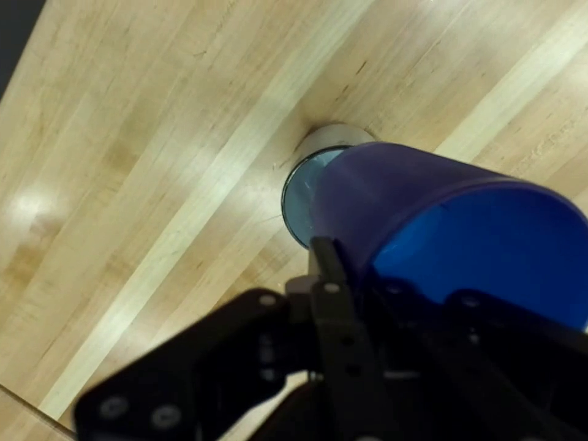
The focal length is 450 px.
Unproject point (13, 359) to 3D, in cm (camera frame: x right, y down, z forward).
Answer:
(-30.4, 15.1, 46.5)

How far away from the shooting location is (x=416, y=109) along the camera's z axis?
348 millimetres

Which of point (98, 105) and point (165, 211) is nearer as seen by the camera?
point (98, 105)

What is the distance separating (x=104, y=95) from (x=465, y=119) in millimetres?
284

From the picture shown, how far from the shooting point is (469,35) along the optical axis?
0.327 meters

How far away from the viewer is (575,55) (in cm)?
32.7

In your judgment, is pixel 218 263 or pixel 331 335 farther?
pixel 218 263

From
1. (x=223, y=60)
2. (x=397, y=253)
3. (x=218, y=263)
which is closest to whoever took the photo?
(x=397, y=253)

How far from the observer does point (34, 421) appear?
49.2 cm

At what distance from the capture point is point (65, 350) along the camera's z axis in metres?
0.459

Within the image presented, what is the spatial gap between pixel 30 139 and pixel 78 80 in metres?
0.071

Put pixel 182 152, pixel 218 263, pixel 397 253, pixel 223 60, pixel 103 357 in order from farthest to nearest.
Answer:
pixel 103 357
pixel 218 263
pixel 182 152
pixel 223 60
pixel 397 253

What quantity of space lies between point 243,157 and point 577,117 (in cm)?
24.8

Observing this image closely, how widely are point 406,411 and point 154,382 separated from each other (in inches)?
1.92

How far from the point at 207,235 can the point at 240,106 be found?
0.118 meters

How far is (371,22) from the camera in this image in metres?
0.327

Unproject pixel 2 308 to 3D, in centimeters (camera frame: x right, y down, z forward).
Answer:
(-29.9, 9.1, 43.9)

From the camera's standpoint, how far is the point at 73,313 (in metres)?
0.440

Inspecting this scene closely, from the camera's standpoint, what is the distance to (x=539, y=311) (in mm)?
181

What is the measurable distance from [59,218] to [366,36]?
30.7 centimetres

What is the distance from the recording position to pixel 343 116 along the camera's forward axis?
353mm

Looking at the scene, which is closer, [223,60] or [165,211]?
[223,60]

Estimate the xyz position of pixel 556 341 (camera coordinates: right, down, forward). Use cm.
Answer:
(5.9, 2.8, 10.8)
